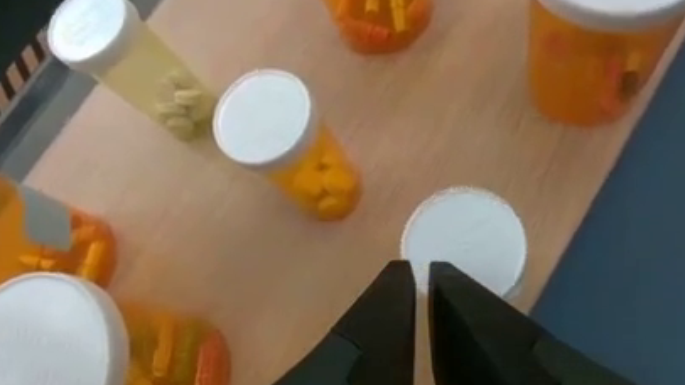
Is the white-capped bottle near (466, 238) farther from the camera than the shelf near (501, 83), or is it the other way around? shelf
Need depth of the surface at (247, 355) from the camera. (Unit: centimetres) 18.4
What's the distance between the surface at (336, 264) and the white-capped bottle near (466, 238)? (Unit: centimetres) 7.6
